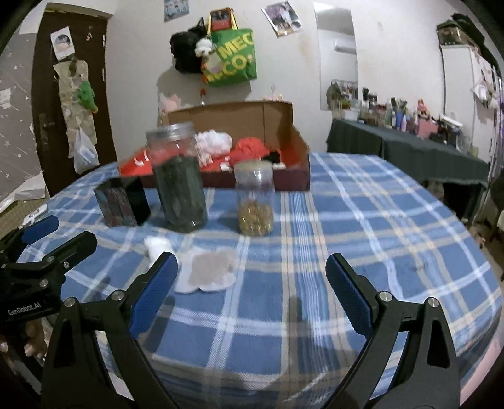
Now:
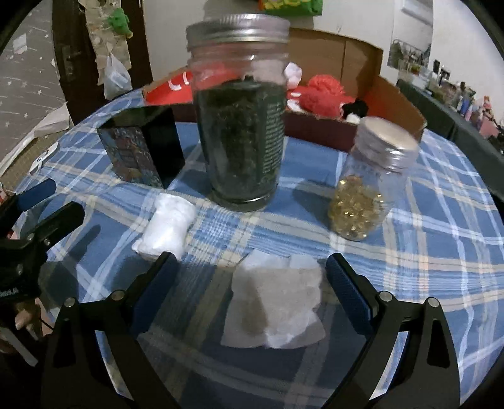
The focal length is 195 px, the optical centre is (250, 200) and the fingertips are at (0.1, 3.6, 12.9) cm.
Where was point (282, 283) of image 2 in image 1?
[209, 260]
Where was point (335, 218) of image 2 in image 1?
[241, 226]
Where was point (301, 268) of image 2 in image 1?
[220, 252]
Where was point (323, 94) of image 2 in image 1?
[245, 153]
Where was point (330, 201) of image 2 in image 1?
[238, 218]
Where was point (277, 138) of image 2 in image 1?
[195, 186]
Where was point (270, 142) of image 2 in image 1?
[192, 188]
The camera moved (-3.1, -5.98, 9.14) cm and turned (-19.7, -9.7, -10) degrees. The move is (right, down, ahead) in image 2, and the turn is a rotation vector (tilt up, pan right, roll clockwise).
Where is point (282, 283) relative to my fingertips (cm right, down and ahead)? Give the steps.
In image 1: (209, 260)
Lens distortion: small
With the camera's turn undone = (209, 260) rotated by (19.7, 9.7, 10) degrees = (240, 186)
Parallax in y = 186 - 283 = -97 px
Pixels from centre = 186 - 200 = -14 px
Depth = (focal length * move down - pixels from centre * move ahead) / parallax = (195 * (-5.98) - (-14) * 9.14) / (-97) = (-1166.1 - (-127.96)) / (-97) = -1038.14 / (-97) = 10.7 cm
Right of the camera ~ 1.9 cm
Down from the camera ~ 4.9 cm
From the fingertips = (right, down, depth) - fingertips = (1.9, 4.9, 10.7) - (0.1, 3.6, 12.9) = (1.8, 1.3, -2.2) cm
Between the fingers? yes
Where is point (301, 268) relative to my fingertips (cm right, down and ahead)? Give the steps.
In image 1: (220, 252)
Lens distortion: small
With the camera's turn undone = (220, 252) rotated by (19.7, 9.7, 10) degrees = (251, 181)
Parallax in y = 181 - 268 = -87 px
Pixels from centre = 181 - 200 = -19 px
Depth = (focal length * move down - pixels from centre * move ahead) / parallax = (195 * (-5.98) - (-19) * 9.14) / (-87) = (-1166.1 - (-173.66)) / (-87) = -992.44 / (-87) = 11.4 cm
Right of the camera ~ 3.2 cm
Down from the camera ~ 4.3 cm
From the fingertips = (right, down, depth) - fingertips = (3.2, 4.3, 11.4) - (0.1, 3.6, 12.9) = (3.1, 0.7, -1.5) cm
Between the fingers? maybe
